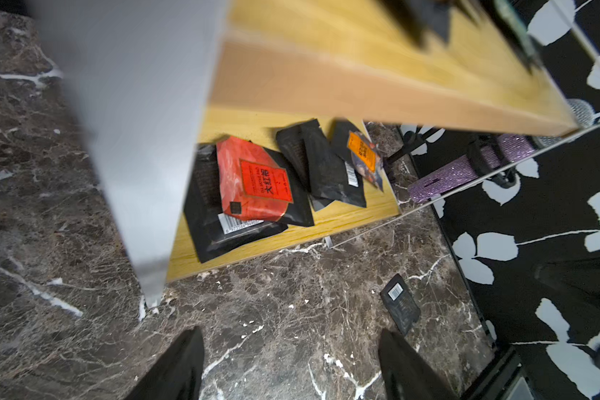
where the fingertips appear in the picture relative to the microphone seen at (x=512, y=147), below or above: below
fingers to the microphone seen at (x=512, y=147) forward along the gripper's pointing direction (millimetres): 268
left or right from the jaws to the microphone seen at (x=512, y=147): right
